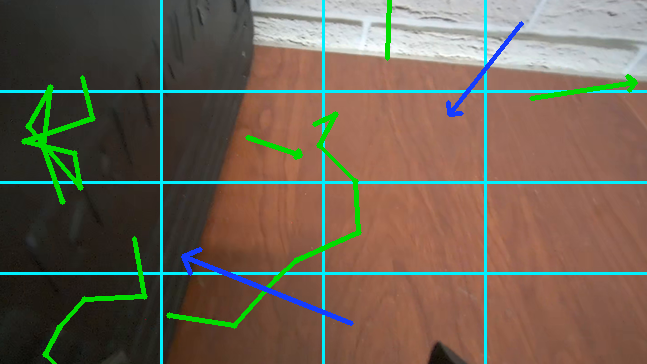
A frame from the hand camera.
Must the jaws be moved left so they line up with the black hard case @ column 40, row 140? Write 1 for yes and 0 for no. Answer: 1
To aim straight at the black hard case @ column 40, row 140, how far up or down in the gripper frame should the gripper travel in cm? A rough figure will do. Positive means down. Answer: -6
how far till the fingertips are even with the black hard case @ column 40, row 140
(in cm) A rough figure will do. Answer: 1
